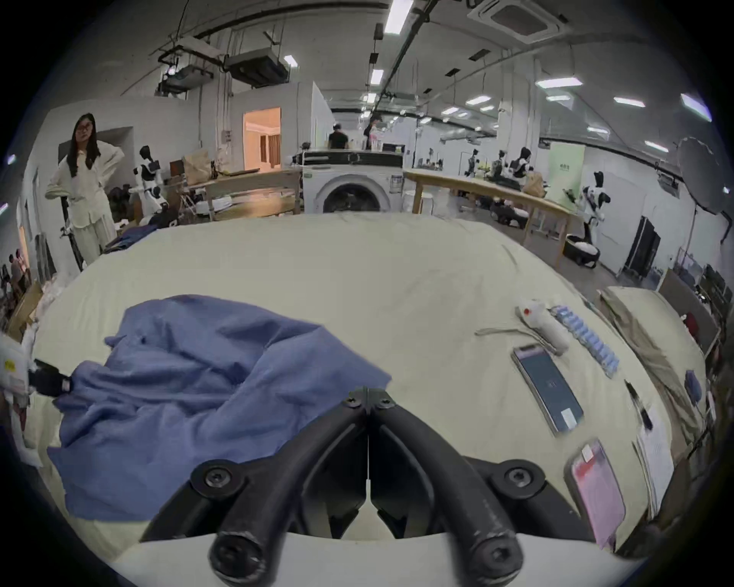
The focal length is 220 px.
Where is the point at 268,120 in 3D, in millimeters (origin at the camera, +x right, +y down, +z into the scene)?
(-2809, -4976, 4520)

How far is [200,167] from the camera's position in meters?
1.02

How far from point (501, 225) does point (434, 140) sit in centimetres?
471.1

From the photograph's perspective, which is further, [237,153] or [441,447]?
[237,153]

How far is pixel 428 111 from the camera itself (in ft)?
17.94

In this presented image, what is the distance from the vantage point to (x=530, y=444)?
15.8 cm

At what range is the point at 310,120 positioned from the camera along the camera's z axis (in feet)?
14.35

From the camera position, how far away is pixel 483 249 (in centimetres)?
59.5

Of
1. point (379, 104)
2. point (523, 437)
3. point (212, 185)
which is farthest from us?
point (379, 104)

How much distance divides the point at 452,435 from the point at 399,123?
8.06m

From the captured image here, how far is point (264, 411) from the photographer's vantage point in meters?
0.15

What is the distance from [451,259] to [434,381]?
1.183ft

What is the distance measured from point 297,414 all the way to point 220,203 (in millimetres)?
3989

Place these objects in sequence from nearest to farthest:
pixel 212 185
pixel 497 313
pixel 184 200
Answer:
pixel 497 313 < pixel 212 185 < pixel 184 200

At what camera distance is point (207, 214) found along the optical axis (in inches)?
112.33

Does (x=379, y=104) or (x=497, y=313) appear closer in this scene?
(x=497, y=313)

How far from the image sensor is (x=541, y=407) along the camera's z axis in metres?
0.19

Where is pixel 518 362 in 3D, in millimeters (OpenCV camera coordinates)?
(216, 99, 251)

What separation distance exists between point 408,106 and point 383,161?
7167mm

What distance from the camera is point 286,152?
4.80 m

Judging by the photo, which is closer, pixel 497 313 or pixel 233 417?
pixel 233 417

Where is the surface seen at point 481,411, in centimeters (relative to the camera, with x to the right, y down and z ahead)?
(12.9, 13.4, 20.1)

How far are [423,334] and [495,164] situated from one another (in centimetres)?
547.8
